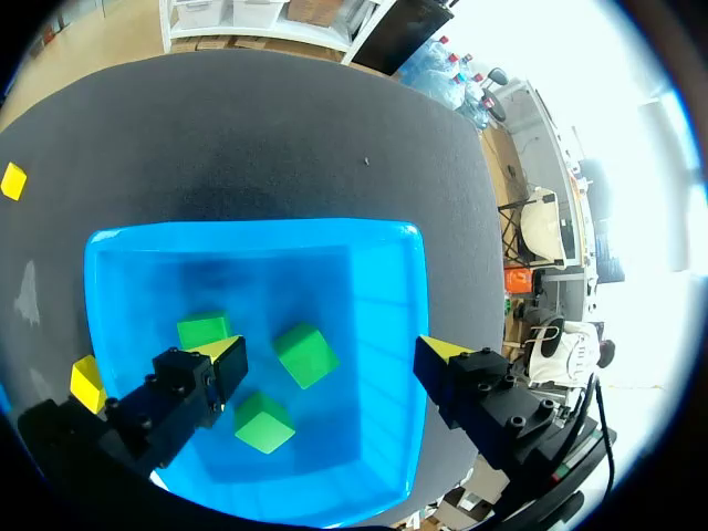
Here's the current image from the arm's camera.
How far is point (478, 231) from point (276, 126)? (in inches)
9.9 inches
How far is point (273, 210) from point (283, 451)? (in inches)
7.8 inches
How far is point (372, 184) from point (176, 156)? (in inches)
6.5 inches
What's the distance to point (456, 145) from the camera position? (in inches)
10.0 inches
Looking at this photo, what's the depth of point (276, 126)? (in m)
0.167 metres
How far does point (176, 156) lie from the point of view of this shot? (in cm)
13.5 centimetres
